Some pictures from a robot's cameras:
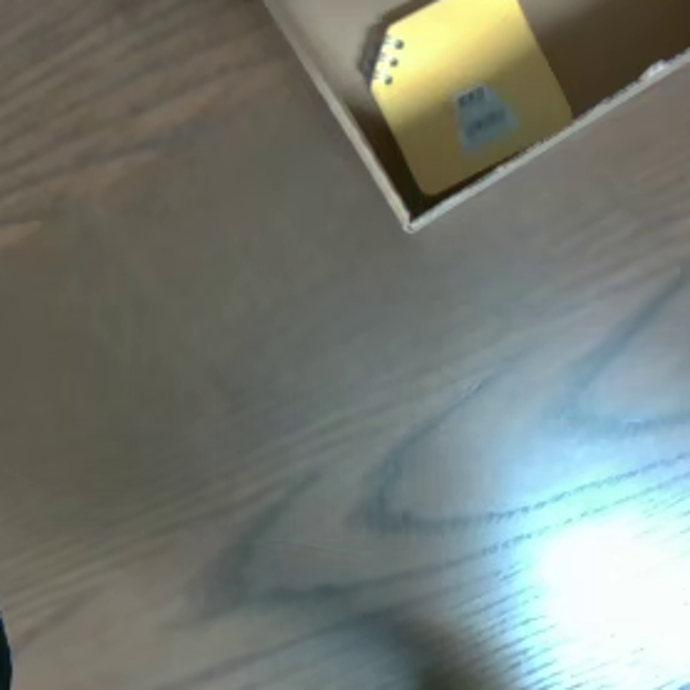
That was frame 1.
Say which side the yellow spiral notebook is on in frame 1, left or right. right
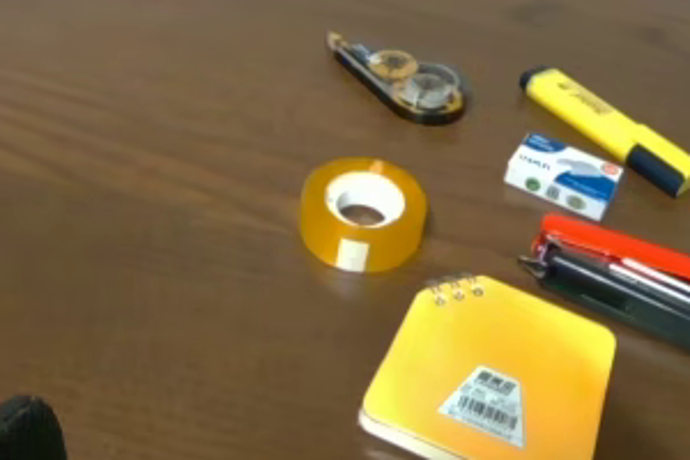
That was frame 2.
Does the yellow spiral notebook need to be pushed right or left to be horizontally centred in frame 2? left
